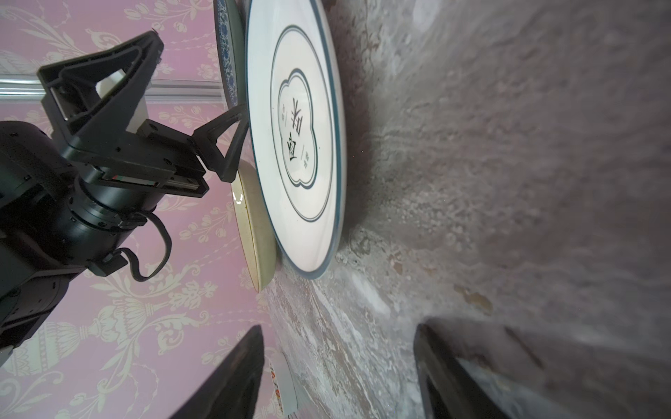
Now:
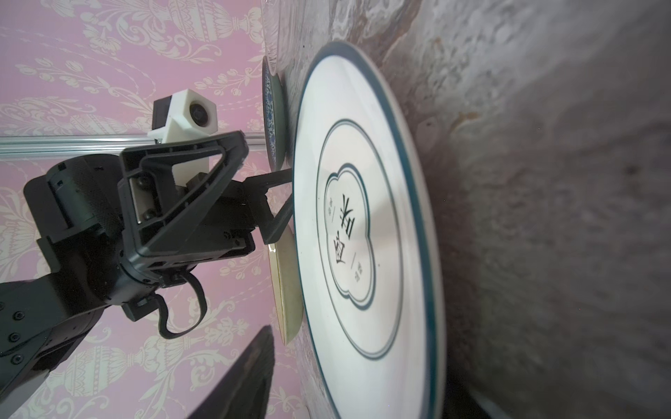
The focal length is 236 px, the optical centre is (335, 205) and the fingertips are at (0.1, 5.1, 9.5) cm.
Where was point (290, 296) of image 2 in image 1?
[262, 239]
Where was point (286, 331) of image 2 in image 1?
[260, 280]
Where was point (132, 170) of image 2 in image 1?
[52, 81]
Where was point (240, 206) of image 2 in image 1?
[191, 154]
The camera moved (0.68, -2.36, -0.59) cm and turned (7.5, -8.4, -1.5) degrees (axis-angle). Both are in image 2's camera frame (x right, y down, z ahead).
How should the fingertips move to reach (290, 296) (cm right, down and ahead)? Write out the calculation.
Same point in image 1: (262, 239)
Lens distortion: small, but non-square pixels can throw off triangulation
Depth ≈ 26.8 cm
Right of the camera ≈ -5.1 cm
Down from the camera ≈ 9.7 cm
From the fingertips = (right, down, depth) − fingertips = (-5.1, 9.7, 26.8) − (0.1, 5.1, 9.5) = (-5.2, 4.6, 17.3) cm
Between the fingers? no
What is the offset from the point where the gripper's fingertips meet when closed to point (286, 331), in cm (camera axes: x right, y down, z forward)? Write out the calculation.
Same point in image 1: (260, 280)
Lens distortion: small, but non-square pixels can throw off triangulation
Depth ≈ 28.1 cm
Right of the camera ≈ -5.8 cm
Down from the camera ≈ 14.1 cm
From the fingertips = (right, down, depth) − fingertips = (-5.8, 14.1, 28.1) − (0.1, 5.1, 9.5) = (-5.9, 9.0, 18.6) cm
Between the fingers? no
